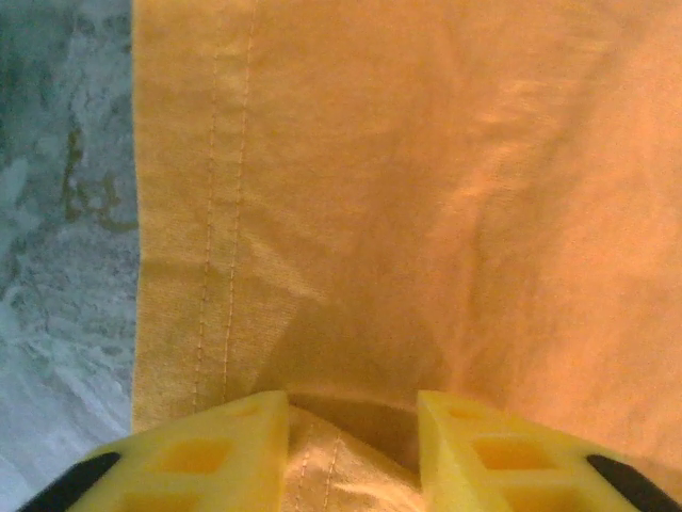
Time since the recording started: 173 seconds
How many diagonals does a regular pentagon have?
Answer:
A regular pentagon has five diagonals.
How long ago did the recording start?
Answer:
173 seconds
Is the separation between the stitched hem at x=213, y=213 and the camera under 4.2 cm?
Answer:
No
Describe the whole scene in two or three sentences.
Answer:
A gripper with two yellow fingers is positioned over a yellow-orange piece of fabric, with a fold of the cloth showing between the fingers. The fabric covers most of the view and has stitched edging. A mottled grey surface shows along the left side.
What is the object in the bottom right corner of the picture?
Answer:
It is a yellow gripper finger with a dark part on it.
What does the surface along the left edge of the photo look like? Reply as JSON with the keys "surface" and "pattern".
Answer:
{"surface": "grey surface at left", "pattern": "mottled, marble-like"}
